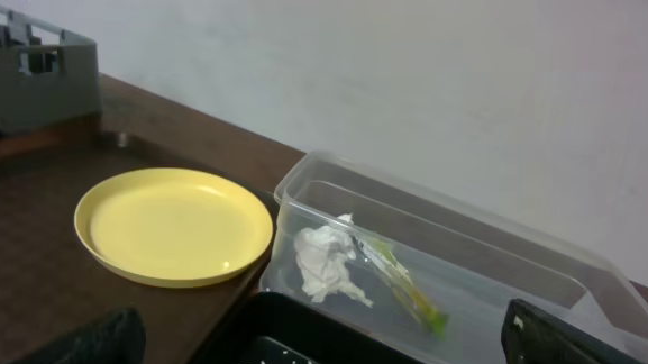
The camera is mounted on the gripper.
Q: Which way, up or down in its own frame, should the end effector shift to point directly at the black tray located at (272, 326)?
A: You'd move down.
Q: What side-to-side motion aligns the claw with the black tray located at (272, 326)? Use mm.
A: It's 35 mm left.
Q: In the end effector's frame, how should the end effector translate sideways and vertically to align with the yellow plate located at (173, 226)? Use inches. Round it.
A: You'd move 6 in left and 4 in down.
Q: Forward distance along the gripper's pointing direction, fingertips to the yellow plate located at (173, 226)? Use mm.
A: Roughly 255 mm.
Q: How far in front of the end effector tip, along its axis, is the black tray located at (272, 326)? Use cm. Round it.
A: That'd be 15 cm.
